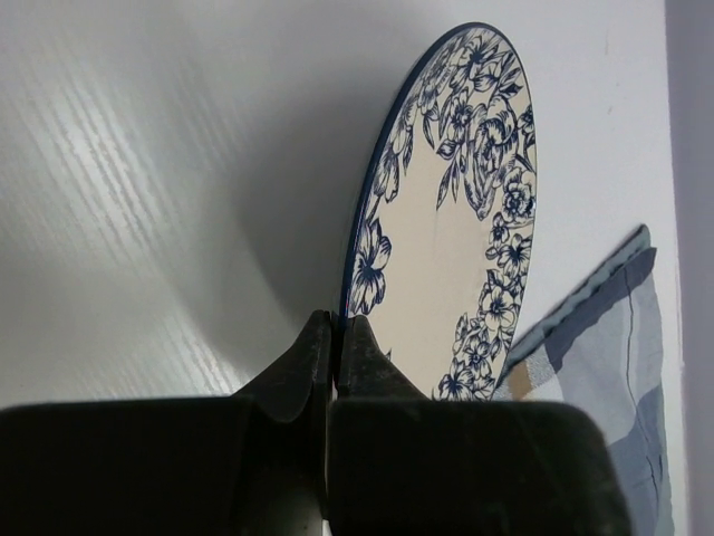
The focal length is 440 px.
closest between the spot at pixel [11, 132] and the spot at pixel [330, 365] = the spot at pixel [330, 365]
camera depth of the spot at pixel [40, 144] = 15.4 cm
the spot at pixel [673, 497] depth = 66.1 cm
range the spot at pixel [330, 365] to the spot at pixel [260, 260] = 11.4 cm
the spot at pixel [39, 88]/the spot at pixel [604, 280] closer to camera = the spot at pixel [39, 88]
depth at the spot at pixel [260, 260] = 20.6 cm
